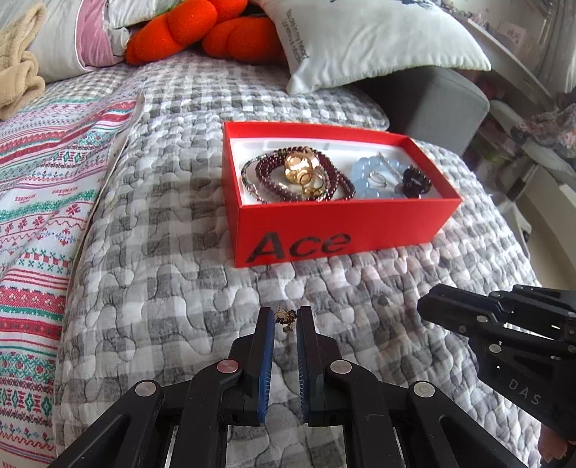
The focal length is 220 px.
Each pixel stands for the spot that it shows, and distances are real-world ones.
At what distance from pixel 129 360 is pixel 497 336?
0.204 meters

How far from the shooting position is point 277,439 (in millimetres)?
112

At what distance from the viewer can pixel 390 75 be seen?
1.390 feet

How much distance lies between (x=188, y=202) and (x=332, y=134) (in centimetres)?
13.5

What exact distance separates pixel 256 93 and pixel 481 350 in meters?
0.450

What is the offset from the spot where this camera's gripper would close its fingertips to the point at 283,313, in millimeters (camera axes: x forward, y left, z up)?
(25, 3, -7)

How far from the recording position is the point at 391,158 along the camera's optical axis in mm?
232

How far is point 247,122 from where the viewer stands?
189 millimetres

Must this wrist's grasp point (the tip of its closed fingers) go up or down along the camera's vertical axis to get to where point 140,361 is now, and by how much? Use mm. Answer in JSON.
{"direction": "down", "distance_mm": 33}

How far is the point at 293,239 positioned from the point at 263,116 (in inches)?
8.88

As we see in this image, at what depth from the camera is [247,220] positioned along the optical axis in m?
0.143

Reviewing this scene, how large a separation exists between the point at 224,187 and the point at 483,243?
0.955 feet

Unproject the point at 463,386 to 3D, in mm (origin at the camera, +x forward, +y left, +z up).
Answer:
(145, -130, -107)

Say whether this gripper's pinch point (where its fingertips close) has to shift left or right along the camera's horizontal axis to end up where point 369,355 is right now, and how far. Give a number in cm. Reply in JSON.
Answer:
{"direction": "right", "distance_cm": 5.2}

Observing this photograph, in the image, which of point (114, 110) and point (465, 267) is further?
point (114, 110)

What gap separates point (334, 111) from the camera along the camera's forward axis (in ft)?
1.348

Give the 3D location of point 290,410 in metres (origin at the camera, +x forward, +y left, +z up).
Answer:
(0.124, -0.001, -0.091)

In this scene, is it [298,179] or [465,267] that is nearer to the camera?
[298,179]

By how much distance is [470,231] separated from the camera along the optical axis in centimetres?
26.1

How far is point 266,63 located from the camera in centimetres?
52.6

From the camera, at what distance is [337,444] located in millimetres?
114

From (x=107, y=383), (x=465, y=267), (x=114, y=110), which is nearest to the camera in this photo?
(x=107, y=383)

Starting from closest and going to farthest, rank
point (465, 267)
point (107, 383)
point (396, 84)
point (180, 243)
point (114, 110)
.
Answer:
point (107, 383), point (180, 243), point (465, 267), point (114, 110), point (396, 84)

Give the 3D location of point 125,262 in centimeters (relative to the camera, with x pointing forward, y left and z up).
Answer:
(16.2, 11.6, -1.4)

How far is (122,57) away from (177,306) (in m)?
0.784

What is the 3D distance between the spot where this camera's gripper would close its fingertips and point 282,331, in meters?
0.031
